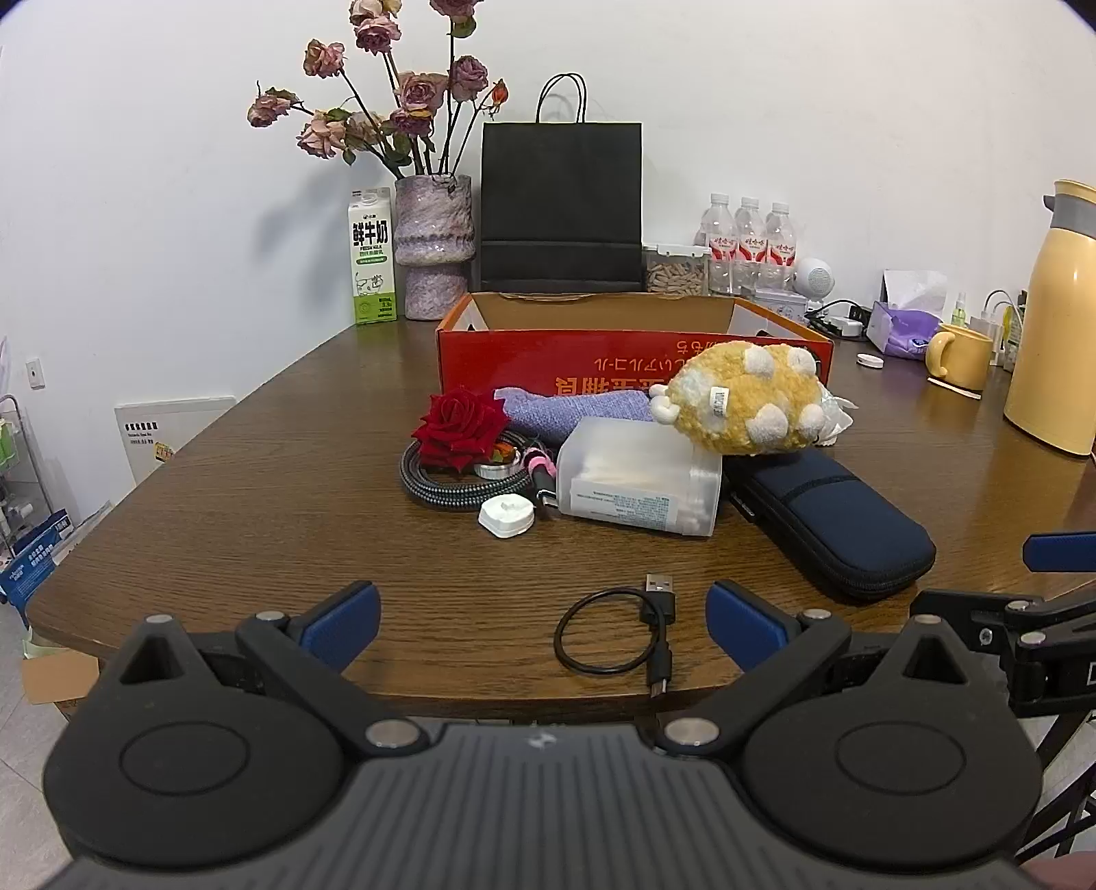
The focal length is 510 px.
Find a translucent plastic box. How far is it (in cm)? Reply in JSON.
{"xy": [636, 487], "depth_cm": 25.1}
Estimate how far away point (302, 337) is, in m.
0.92
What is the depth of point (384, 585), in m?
0.23
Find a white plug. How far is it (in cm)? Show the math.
Pixel: (505, 517)
Edges: (478, 516), (535, 516)
Apparent size = 535 - 478 = 57 px
Actual size: about 3.1 cm
Distance = focal length * actual size / apparent size = 510 * 3.1 / 57 = 27.7 cm
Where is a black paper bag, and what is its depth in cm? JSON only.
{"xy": [559, 205], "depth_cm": 73.0}
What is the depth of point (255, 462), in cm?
34.0
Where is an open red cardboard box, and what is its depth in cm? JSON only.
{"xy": [548, 348], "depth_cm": 37.6}
